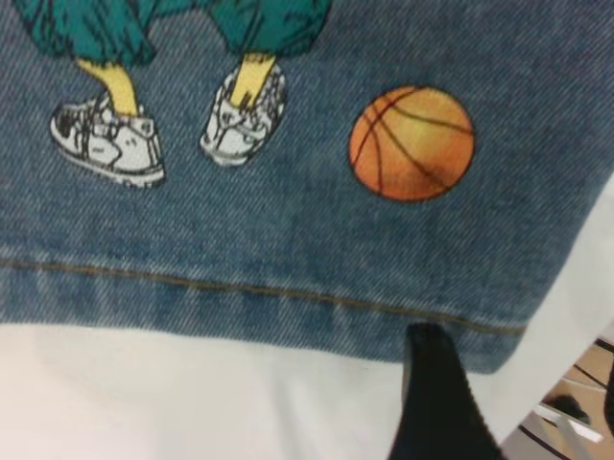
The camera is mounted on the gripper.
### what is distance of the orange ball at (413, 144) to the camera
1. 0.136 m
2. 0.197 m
1.

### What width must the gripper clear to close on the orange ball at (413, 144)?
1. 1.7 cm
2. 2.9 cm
2.

